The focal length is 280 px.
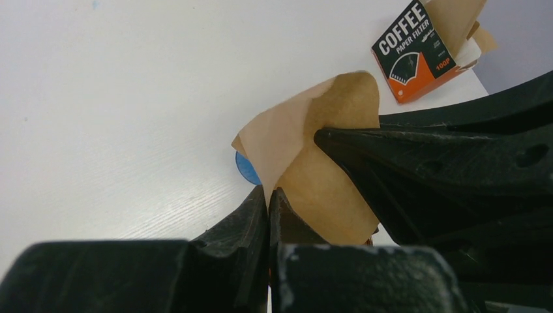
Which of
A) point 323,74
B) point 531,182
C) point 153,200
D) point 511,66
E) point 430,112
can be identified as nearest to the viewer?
point 531,182

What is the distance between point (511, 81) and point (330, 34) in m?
0.41

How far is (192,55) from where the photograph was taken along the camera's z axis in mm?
494

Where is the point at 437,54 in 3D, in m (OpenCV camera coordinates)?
(0.254, -0.170, 0.454)

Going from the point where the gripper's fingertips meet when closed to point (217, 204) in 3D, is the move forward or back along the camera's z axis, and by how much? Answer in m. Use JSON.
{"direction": "forward", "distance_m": 0.293}

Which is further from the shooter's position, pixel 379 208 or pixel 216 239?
pixel 379 208

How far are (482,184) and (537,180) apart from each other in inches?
0.54

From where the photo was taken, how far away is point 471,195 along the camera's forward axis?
0.09 meters

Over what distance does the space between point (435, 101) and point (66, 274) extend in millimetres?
660

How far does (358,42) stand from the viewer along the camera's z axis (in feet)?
1.89

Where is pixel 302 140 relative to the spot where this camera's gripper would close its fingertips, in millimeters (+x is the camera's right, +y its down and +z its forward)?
(17, -27, 9)

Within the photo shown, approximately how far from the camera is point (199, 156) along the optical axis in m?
0.46

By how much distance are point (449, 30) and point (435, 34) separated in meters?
0.02

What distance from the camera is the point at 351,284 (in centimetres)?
3.1

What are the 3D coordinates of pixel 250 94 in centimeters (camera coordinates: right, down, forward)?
(-5.2, -11.5, 49.9)

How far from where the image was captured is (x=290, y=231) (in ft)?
0.28

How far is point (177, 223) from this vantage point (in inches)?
16.67

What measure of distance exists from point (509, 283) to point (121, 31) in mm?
580

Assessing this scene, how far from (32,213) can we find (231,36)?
16.39 inches

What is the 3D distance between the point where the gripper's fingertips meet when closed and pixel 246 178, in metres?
0.31

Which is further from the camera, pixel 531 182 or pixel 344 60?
pixel 344 60

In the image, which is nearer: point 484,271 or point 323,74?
point 484,271

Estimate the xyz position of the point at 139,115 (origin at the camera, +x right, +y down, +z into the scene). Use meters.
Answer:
(-0.225, -0.070, 0.451)

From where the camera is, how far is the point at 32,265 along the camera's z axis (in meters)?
0.03

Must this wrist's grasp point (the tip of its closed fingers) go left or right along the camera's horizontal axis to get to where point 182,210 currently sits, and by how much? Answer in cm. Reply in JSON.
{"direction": "left", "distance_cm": 14.4}

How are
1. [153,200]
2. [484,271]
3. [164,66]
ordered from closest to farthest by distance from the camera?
[484,271], [153,200], [164,66]

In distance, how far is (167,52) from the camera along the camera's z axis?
0.49m
